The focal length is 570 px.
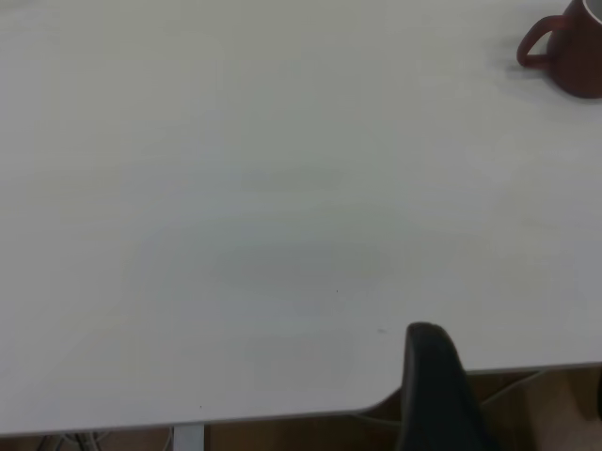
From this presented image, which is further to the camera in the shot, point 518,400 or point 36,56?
point 518,400

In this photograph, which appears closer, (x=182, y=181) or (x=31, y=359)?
(x=31, y=359)

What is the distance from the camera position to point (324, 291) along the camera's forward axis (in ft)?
1.500

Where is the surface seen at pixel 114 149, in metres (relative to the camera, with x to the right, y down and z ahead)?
(-0.171, -0.073, 0.514)

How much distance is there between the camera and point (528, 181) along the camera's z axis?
501mm

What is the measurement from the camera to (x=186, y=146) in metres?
0.516

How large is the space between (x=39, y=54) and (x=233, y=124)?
0.207 meters

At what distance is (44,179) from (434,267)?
1.111 feet

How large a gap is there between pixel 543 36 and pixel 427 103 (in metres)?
0.145

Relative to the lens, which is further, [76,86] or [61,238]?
[76,86]

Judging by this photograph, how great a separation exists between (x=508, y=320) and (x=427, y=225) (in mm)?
99

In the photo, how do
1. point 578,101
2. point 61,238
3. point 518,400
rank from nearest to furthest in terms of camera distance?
1. point 61,238
2. point 578,101
3. point 518,400

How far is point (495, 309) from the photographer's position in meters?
0.451

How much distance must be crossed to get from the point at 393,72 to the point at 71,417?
1.325 feet

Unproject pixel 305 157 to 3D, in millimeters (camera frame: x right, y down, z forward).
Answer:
(-2, -67, 511)

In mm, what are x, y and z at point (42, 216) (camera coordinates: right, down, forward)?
(-221, -13, 486)

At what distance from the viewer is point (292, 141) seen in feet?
1.702

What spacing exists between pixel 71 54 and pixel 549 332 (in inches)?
19.54

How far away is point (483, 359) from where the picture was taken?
1.426 ft

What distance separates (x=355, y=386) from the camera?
1.398ft

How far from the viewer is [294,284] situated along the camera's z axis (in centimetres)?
46.0

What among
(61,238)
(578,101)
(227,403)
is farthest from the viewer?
(578,101)

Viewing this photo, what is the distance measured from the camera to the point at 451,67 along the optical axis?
1.821 feet
